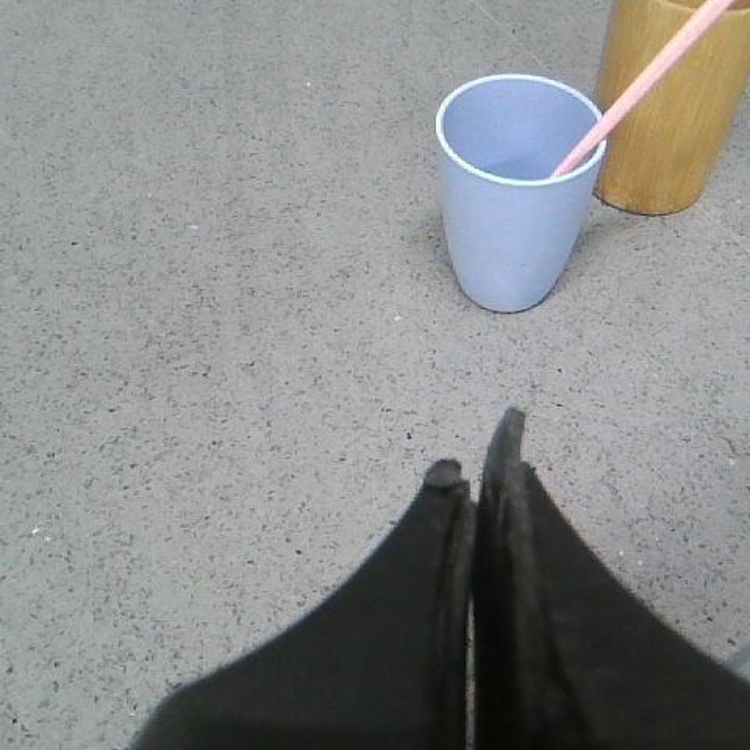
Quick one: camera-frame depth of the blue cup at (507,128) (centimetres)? 39 centimetres.
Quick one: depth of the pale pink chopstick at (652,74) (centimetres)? 32 centimetres.
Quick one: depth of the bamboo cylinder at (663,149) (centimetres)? 43 centimetres.
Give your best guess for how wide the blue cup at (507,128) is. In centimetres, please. That'd be about 7 centimetres.
